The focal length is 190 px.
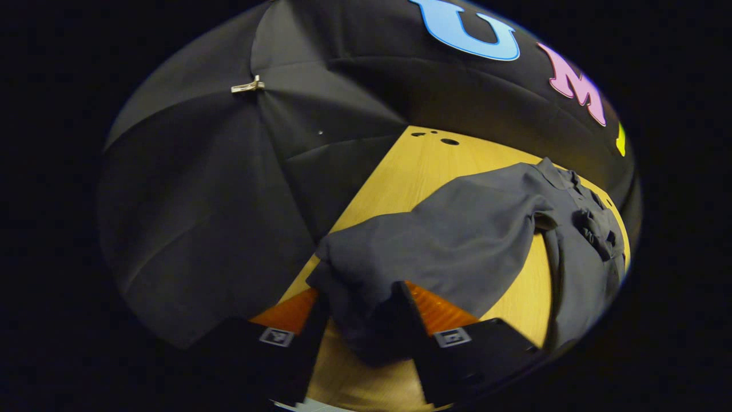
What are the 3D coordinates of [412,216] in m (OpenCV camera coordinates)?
(0.056, 0.007, 0.213)

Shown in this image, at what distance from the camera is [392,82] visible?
421 millimetres

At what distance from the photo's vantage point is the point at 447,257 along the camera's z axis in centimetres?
16.0

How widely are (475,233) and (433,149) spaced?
299mm

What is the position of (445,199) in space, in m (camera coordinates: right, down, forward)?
(0.108, -0.018, 0.232)

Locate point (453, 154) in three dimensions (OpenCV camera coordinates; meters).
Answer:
(0.207, -0.152, 0.379)

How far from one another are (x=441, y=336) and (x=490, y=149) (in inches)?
22.01

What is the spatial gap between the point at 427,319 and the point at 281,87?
61.2 centimetres

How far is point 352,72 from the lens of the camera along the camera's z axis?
0.405 m

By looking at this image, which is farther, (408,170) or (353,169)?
(353,169)

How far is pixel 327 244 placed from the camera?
17.9 cm

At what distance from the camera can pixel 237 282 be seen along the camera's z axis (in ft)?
1.303

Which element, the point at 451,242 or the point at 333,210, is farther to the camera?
the point at 333,210

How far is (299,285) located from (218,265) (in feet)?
1.259

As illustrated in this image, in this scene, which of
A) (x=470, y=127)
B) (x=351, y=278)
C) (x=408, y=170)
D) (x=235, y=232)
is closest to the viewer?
(x=351, y=278)

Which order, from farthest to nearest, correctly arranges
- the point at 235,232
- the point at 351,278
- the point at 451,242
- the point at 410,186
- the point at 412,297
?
the point at 235,232 > the point at 410,186 > the point at 451,242 > the point at 351,278 > the point at 412,297

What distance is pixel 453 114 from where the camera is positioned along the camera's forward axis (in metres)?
0.459

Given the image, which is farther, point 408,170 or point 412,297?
point 408,170

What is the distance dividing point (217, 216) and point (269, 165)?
0.220 metres

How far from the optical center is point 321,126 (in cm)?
49.7

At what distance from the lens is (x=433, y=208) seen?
0.221m

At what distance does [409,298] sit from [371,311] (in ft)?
0.130

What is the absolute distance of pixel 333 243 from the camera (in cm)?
17.8
